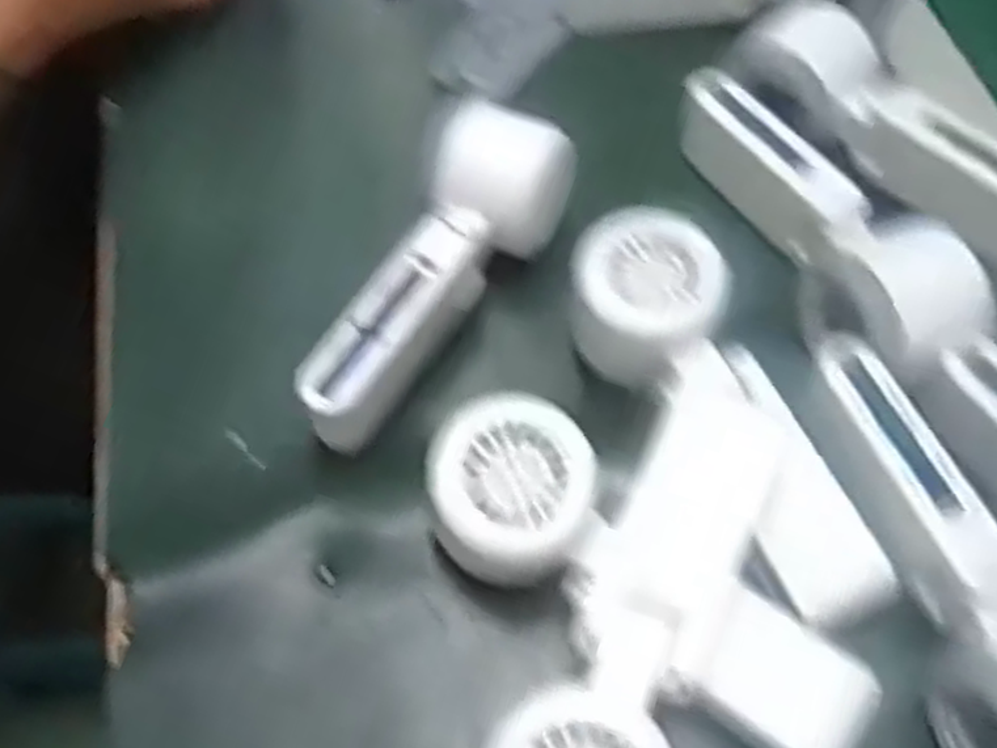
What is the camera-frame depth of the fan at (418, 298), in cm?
41.8
